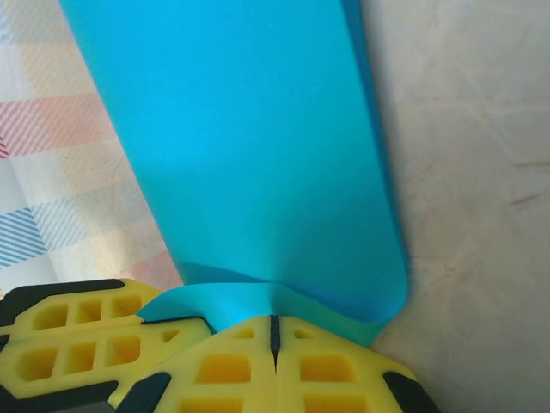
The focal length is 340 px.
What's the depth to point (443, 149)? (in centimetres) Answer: Roughly 4.8 cm.
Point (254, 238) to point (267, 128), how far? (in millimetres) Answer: Roughly 30 mm.
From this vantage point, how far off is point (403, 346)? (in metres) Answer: Roughly 0.065 m.
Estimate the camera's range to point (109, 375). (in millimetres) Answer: Roughly 99 mm.
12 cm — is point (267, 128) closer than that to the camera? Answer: Yes.
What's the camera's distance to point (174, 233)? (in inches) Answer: Roughly 4.8 in.
